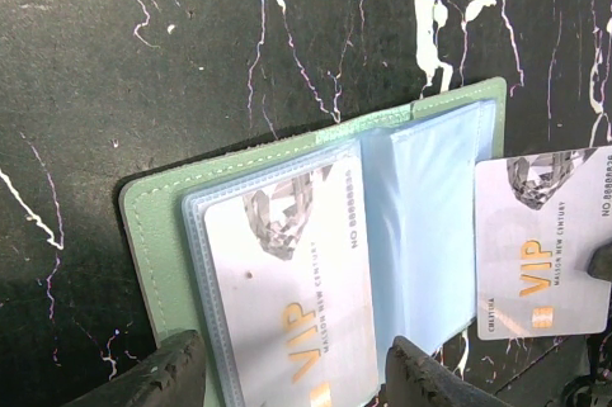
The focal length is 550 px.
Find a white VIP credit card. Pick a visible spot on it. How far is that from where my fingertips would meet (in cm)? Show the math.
Where the fingertips would meet: at (292, 343), depth ~ 14.9 cm
White VIP credit card: at (547, 195), depth ~ 20.7 cm
Ahead = object depth - fingertip depth = 20.7 - 14.9 = 5.8 cm
Right of the fingertips ~ 9.6 cm
Down from the fingertips ~ -4.9 cm
Distance = sqrt(ahead**2 + right**2 + down**2) = sqrt(5.8**2 + 9.6**2 + (-4.9)**2) = 12.2 cm
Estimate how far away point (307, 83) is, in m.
0.15
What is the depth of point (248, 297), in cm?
15.0
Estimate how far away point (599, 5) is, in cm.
25.1
